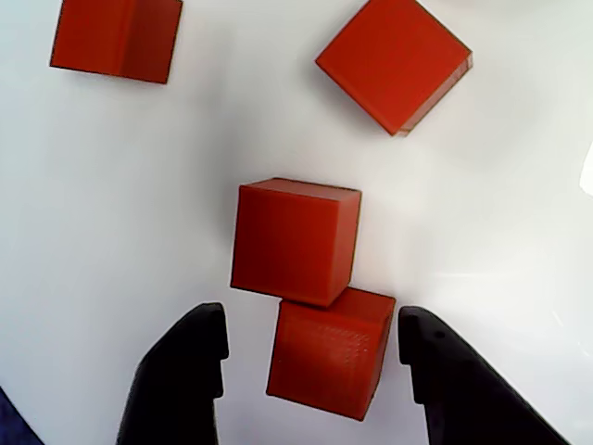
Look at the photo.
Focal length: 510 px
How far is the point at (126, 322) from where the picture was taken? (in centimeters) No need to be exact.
13 cm
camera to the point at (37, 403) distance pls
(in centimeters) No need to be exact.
15 cm
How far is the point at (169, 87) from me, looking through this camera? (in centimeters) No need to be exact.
12 cm
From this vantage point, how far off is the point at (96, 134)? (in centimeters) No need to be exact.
13 cm
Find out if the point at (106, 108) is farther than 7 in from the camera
No
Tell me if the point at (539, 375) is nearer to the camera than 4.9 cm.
No
